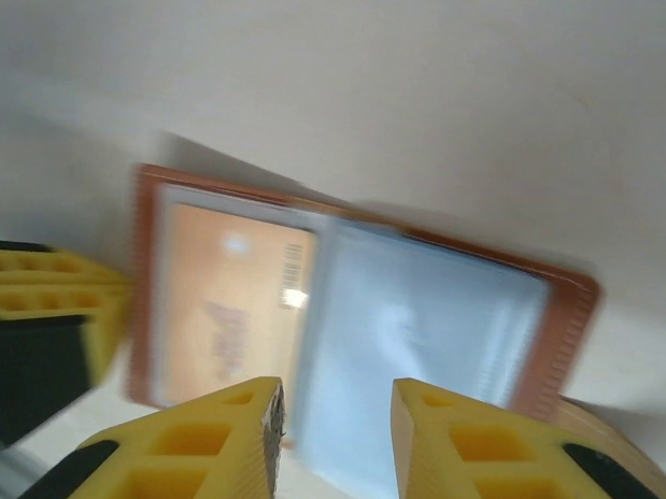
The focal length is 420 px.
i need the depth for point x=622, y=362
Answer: I'd estimate 5.0 in.
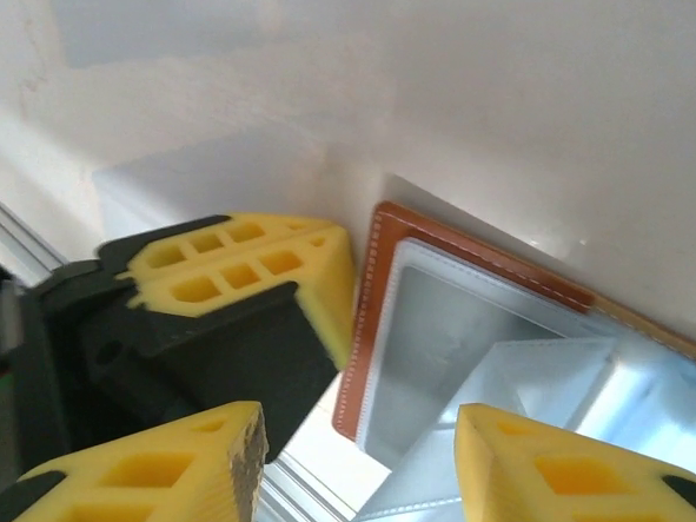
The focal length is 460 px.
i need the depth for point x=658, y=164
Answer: I'd estimate 3.3 in.
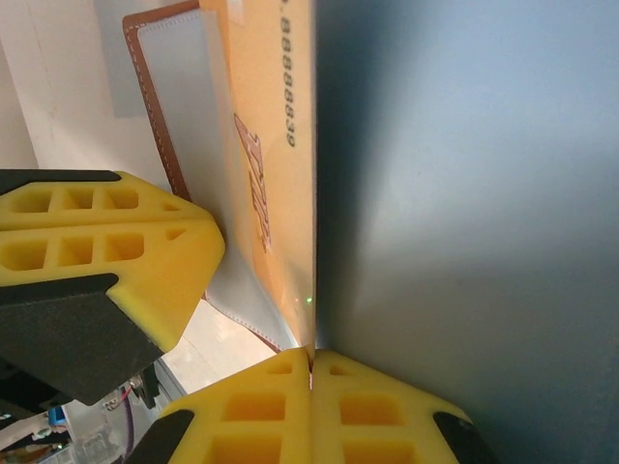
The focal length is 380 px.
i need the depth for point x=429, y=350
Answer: I'd estimate 3.1 in.
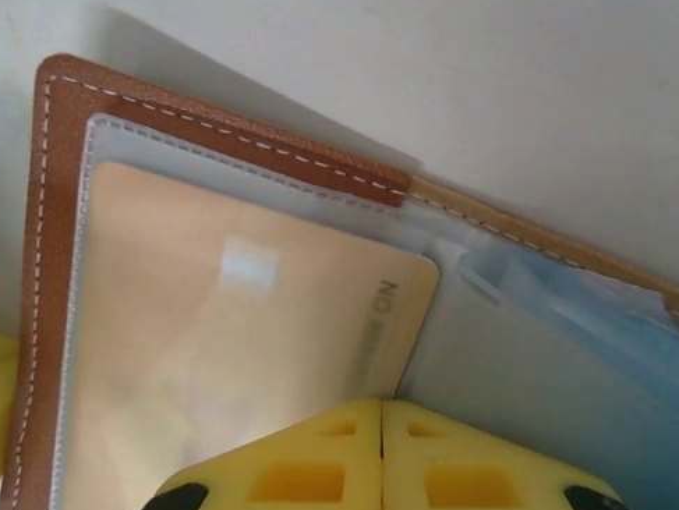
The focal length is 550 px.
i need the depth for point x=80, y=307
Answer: I'd estimate 3.8 in.
